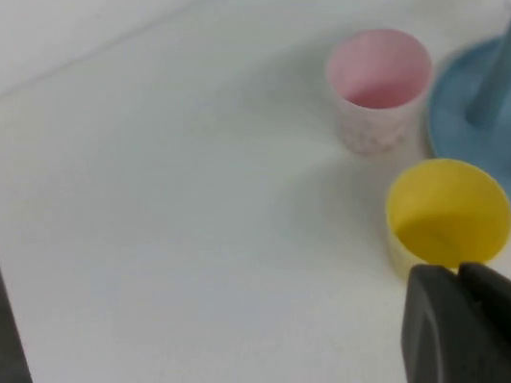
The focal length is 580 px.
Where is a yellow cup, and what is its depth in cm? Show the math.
Position in the image: (447, 214)
Edges: (387, 225), (510, 203)
Apparent size = √((510 − 387)² + (225 − 203)²) = 125 px
Physical size ≈ 9.1 cm
Depth = focal length × physical size ÷ apparent size = 580 × 9.1 ÷ 125 = 42.2 cm
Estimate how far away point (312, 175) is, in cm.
50.6
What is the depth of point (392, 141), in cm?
49.4
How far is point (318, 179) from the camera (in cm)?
50.4
